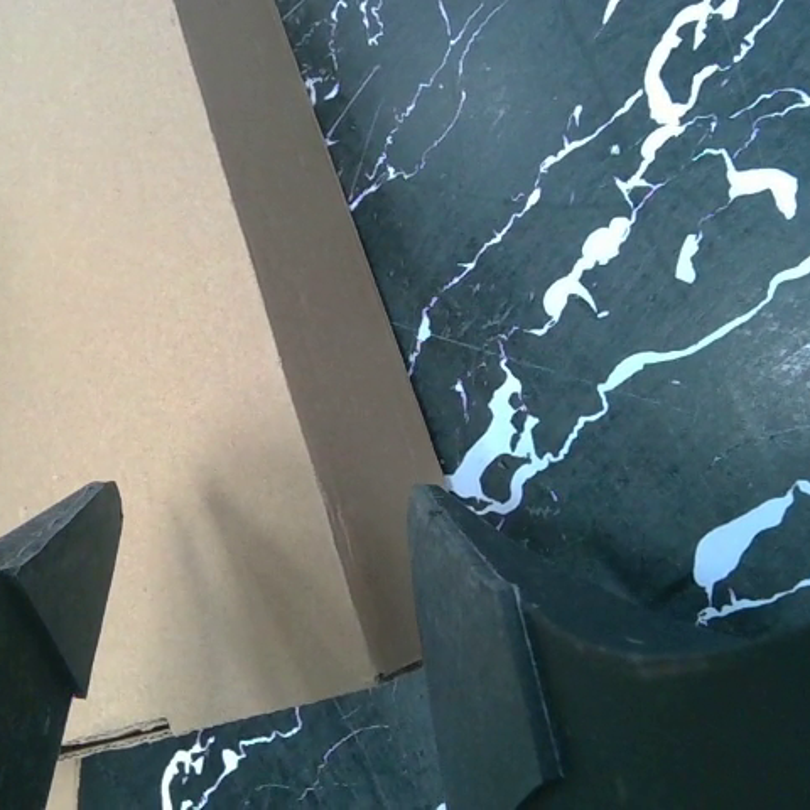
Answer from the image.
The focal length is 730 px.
To be in line with the plain brown cardboard box near (x=134, y=328), the fingertips should slide 3.3 cm to the left.
The axial distance from the jaws to the plain brown cardboard box near (x=134, y=328) is 5.6 cm.
